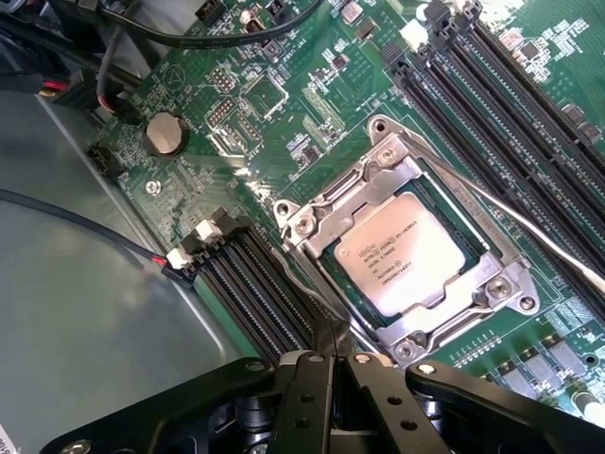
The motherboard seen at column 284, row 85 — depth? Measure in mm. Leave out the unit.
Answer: 168
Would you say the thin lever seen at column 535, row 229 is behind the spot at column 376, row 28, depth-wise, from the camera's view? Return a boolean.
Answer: False
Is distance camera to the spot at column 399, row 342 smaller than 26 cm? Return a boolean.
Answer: True
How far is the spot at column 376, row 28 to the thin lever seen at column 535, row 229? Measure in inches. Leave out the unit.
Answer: 4.0
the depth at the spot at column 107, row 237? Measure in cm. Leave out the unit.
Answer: 16.8
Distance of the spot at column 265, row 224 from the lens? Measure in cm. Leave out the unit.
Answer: 17.7
